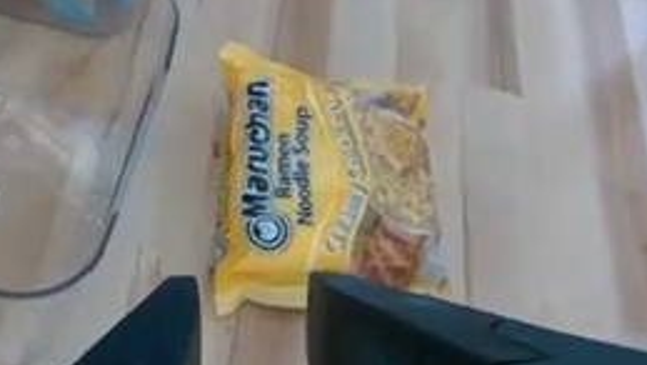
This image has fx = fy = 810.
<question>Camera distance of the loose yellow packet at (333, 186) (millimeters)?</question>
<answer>about 420 mm</answer>
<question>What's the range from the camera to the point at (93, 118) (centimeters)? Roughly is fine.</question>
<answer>about 43 cm</answer>
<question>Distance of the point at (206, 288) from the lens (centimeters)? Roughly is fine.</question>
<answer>about 40 cm</answer>
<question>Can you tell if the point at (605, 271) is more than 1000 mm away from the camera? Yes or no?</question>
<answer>no</answer>
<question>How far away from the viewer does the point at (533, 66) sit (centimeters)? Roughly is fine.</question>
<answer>about 58 cm</answer>
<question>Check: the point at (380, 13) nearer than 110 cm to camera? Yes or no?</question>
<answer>yes</answer>
